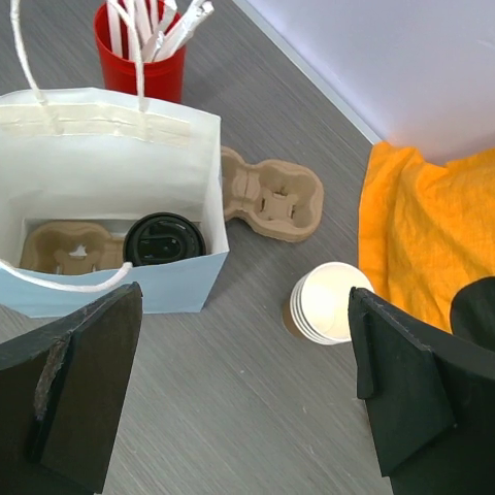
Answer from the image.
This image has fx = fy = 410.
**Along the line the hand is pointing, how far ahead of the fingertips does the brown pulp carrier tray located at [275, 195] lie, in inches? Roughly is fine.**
14

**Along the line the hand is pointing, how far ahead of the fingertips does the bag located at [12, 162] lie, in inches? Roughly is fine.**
8

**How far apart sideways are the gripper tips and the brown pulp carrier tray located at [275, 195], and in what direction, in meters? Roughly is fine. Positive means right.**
+0.04

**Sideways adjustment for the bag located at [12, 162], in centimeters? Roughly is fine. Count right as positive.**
-22

